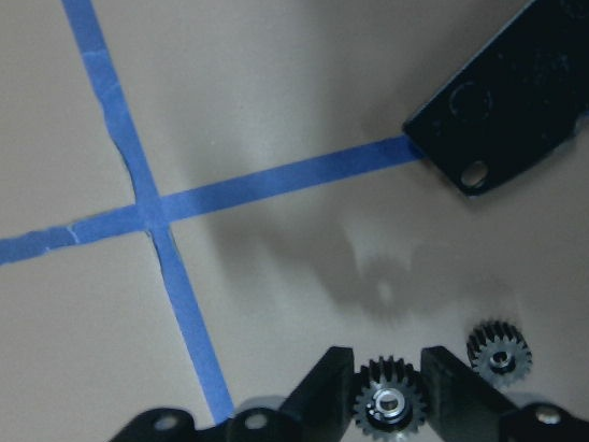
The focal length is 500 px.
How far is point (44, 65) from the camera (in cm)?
17.0
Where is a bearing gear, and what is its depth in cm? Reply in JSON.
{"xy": [500, 355], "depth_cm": 18.4}
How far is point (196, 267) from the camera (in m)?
0.184
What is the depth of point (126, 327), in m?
0.192
